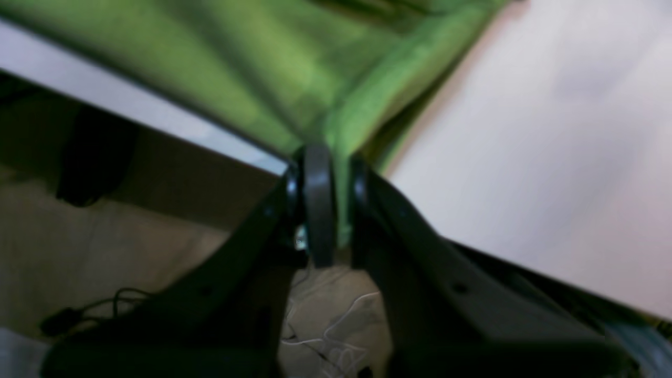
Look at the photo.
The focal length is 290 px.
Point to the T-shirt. (294,67)
